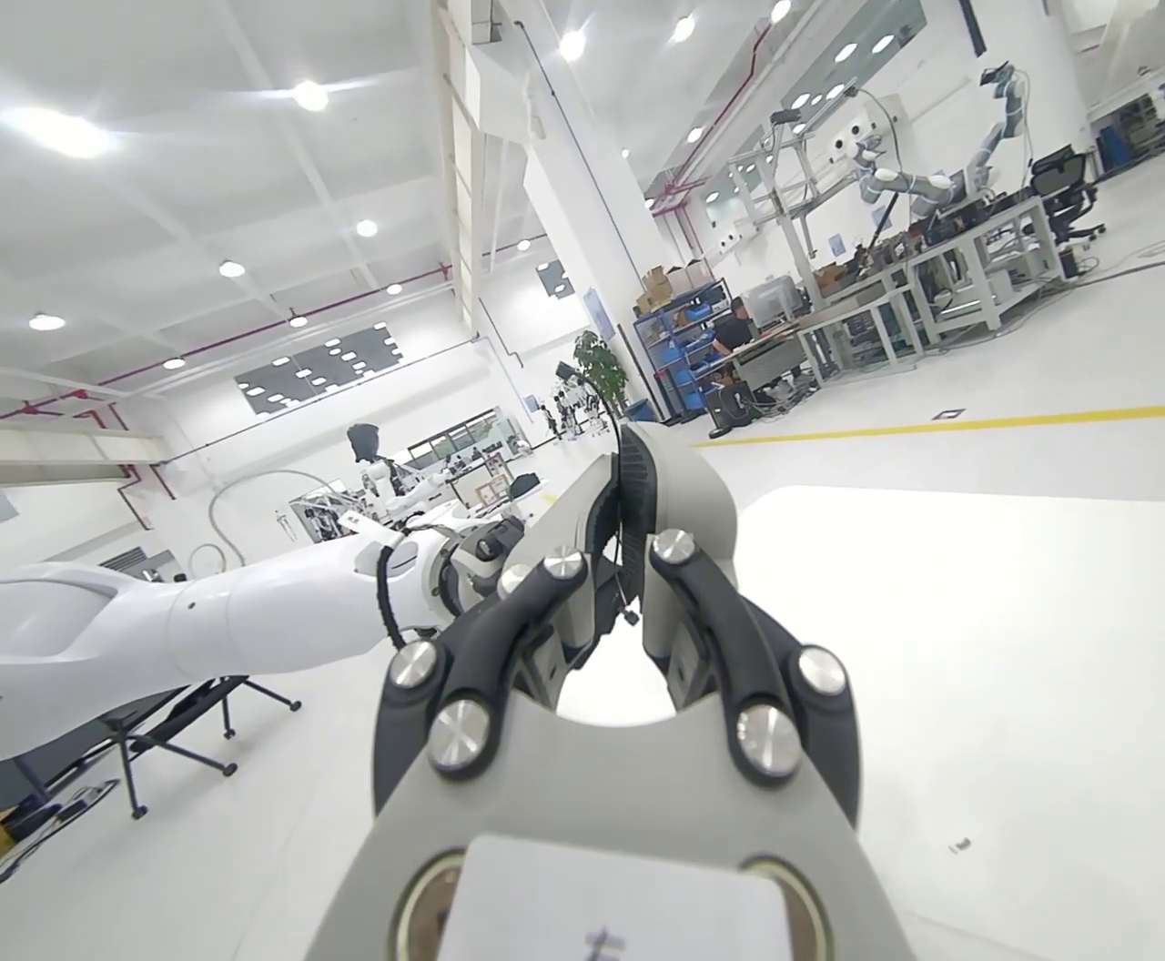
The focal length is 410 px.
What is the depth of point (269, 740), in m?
2.449
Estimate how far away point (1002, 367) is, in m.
2.437
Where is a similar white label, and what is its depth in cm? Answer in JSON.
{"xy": [618, 902], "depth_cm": 4.4}
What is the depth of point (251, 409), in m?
6.056
